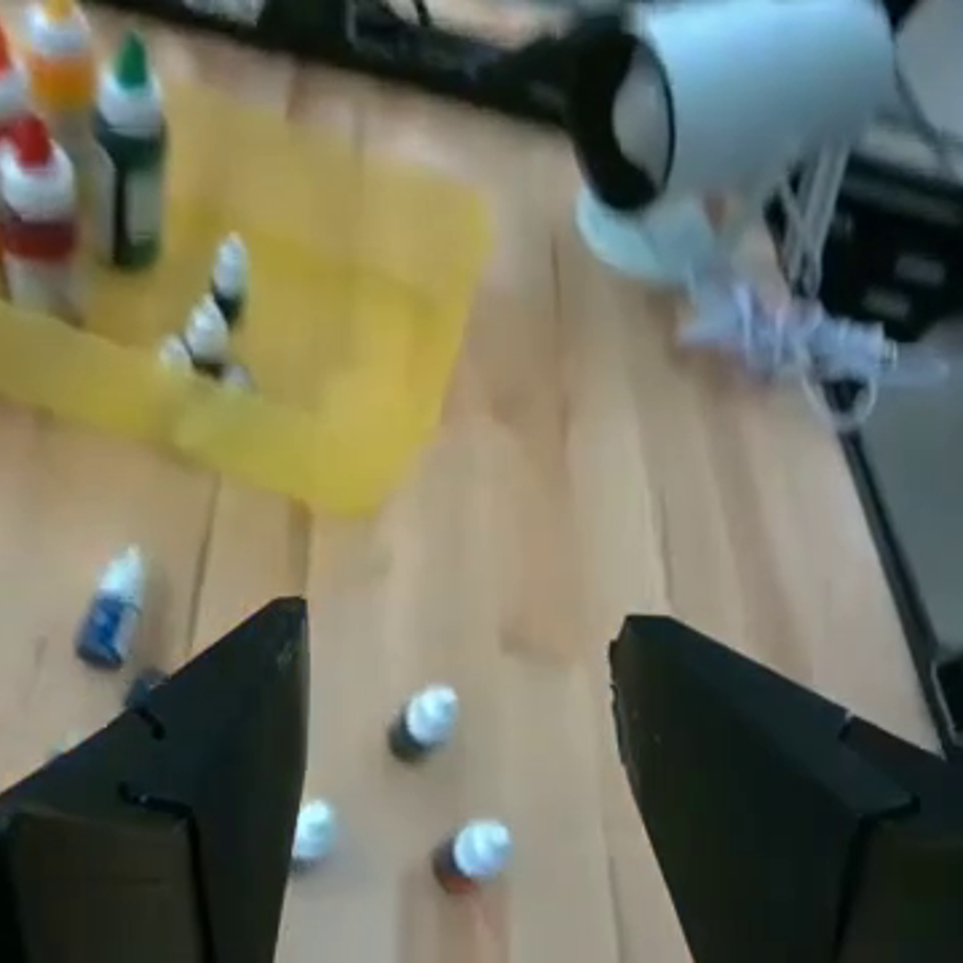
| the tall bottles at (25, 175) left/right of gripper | left |
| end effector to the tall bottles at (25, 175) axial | 10.0 inches |
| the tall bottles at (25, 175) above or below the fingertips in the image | above |
